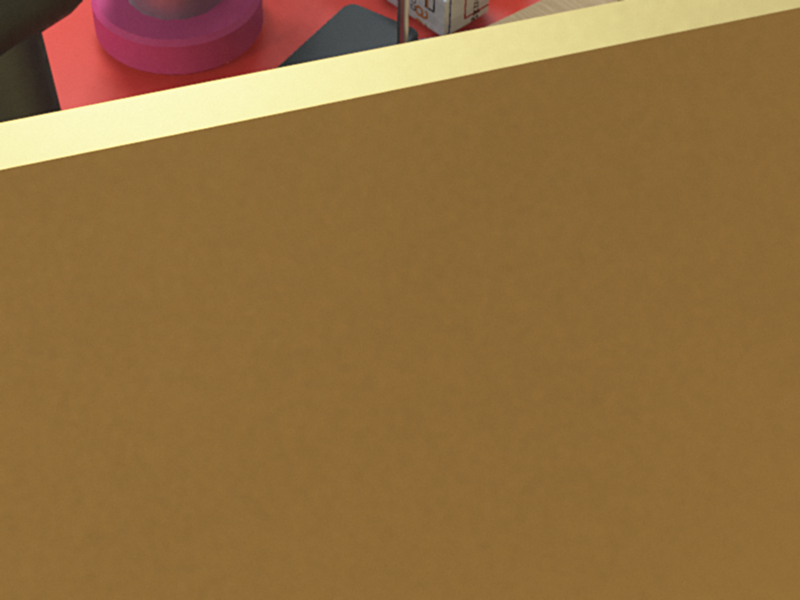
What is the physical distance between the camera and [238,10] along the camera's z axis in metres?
1.376

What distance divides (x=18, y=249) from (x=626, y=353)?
0.246 m

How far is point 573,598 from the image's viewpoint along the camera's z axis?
78.4 centimetres

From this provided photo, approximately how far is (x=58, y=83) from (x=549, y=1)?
400 mm

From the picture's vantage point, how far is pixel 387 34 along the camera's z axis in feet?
4.580

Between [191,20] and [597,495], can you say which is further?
[191,20]

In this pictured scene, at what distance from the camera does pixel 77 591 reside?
662 mm

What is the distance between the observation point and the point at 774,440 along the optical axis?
0.743 m

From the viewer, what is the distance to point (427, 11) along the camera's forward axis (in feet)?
4.605

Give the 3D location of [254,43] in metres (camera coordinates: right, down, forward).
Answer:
(-0.117, -0.206, 1.404)

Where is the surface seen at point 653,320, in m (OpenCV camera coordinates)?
(0.095, 0.008, 0.655)

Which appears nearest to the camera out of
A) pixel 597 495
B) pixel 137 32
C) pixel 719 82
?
pixel 719 82

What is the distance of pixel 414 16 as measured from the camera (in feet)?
4.661

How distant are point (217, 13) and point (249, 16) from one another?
25 mm

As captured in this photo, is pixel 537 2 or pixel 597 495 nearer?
pixel 597 495

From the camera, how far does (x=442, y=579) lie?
73.8cm

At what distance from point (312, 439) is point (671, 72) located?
0.621 feet

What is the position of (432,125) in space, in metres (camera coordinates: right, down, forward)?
(0.010, -0.054, 0.546)

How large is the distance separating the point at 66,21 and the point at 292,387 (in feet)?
2.872

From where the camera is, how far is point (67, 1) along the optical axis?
0.748m

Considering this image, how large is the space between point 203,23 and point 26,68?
24.54 inches

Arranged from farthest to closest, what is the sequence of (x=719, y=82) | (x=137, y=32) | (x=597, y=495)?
(x=137, y=32), (x=597, y=495), (x=719, y=82)
